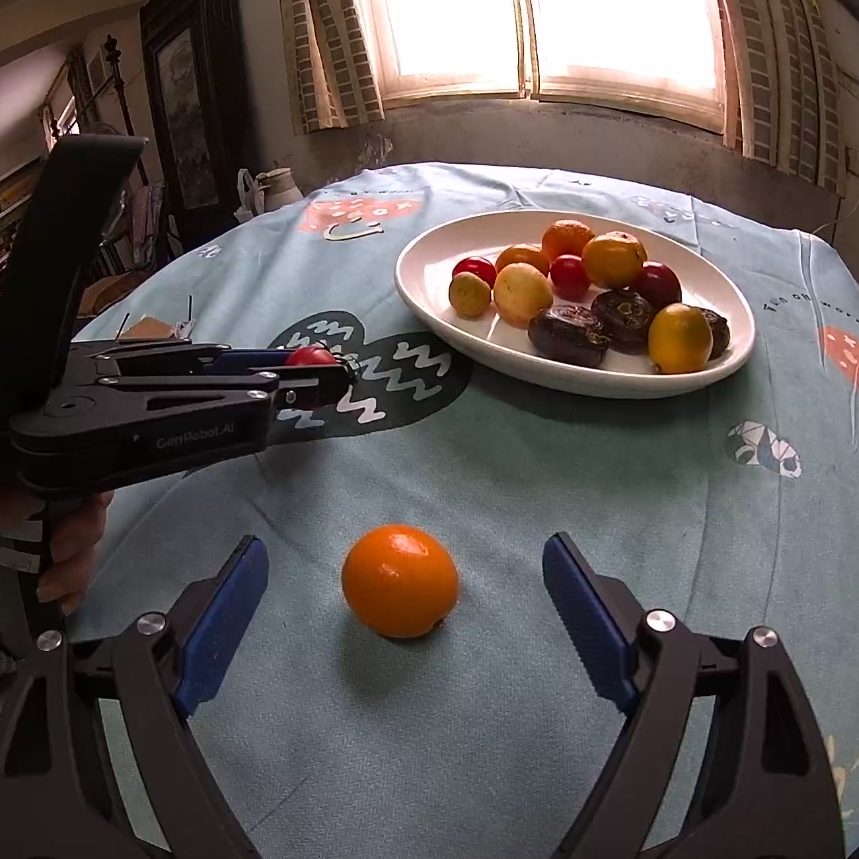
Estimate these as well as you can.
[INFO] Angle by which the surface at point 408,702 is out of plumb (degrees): 90 deg
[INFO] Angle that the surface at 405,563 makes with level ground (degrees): 18 deg
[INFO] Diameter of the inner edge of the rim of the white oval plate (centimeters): 24.8 centimeters
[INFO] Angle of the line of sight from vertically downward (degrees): 45 deg
